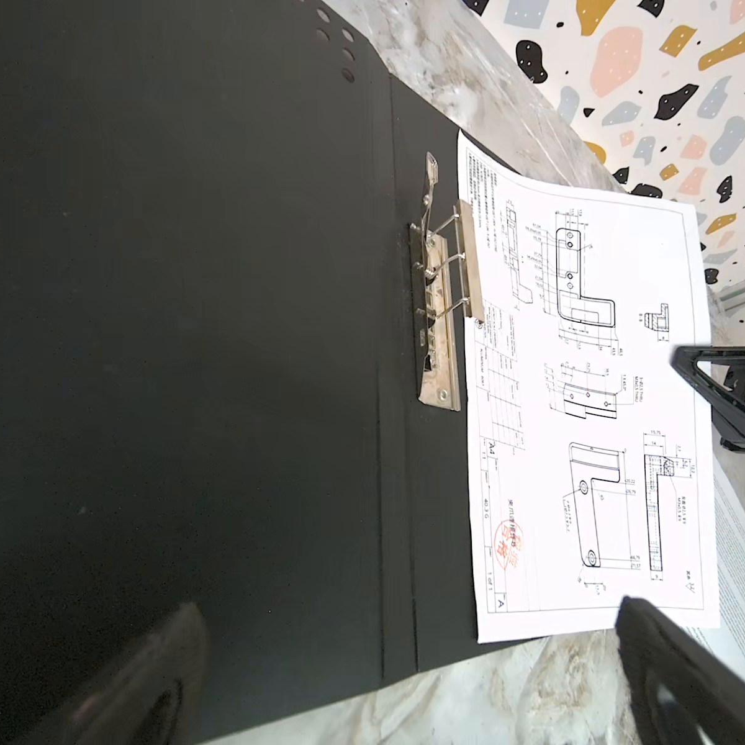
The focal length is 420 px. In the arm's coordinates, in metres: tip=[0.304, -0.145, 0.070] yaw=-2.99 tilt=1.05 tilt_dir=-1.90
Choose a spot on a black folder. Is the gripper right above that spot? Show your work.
Black folder: at (128, 420)
Going straight down, the gripper lands at: (300, 620)
Offset right in the picture: about -0.059 m
Offset up in the picture: about 0.050 m
Picture right, in the arm's axes = (cos(yaw), sin(yaw)) = (cos(-2.99), sin(-2.99)) = (-0.989, -0.151)
Picture up, in the arm's axes = (-sin(yaw), cos(yaw)) = (0.151, -0.989)
Move = offset right * picture right + offset up * picture up = -0.059 * (-0.989, -0.151) + 0.050 * (0.151, -0.989) = (0.066, -0.041) m
Target = tip + move = (0.304, -0.145) + (0.066, -0.041) = (0.370, -0.186) m
Distance to move = sqrt(0.066^2 + (-0.041)^2) = 0.078 m
Lined up (within 0.02 m)? 0.078 >= 0.02, so no
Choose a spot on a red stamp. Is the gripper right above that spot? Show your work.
Red stamp: at (509, 536)
Going straight down, the gripper lands at: (300, 620)
Offset right in the picture: about 0.112 m
Offset up in the picture: about 0.030 m
Picture right, in the arm's axes = (cos(yaw), sin(yaw)) = (cos(-2.99), sin(-2.99)) = (-0.989, -0.151)
Picture up, in the arm's axes = (-sin(yaw), cos(yaw)) = (0.151, -0.989)
Move = offset right * picture right + offset up * picture up = 0.112 * (-0.989, -0.151) + 0.030 * (0.151, -0.989) = (-0.106, -0.047) m
Target = tip + move = (0.304, -0.145) + (-0.106, -0.047) = (0.198, -0.192) m
Distance to move = sqrt((-0.106)^2 + (-0.047)^2) = 0.116 m
Lined up (within 0.02 m)? 0.116 >= 0.02, so no
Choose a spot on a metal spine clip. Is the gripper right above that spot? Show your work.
Metal spine clip: at (434, 301)
Going straight down, the gripper lands at: (300, 620)
Offset right in the picture: about 0.060 m
Offset up in the picture: about 0.139 m
Picture right, in the arm's axes = (cos(yaw), sin(yaw)) = (cos(-2.99), sin(-2.99)) = (-0.989, -0.151)
Picture up, in the arm's axes = (-sin(yaw), cos(yaw)) = (0.151, -0.989)
Move = offset right * picture right + offset up * picture up = 0.060 * (-0.989, -0.151) + 0.139 * (0.151, -0.989) = (-0.038, -0.147) m
Target = tip + move = (0.304, -0.145) + (-0.038, -0.147) = (0.266, -0.292) m
Distance to move = sqrt((-0.038)^2 + (-0.147)^2) = 0.152 m
Lined up (within 0.02 m)? 0.152 >= 0.02, so no
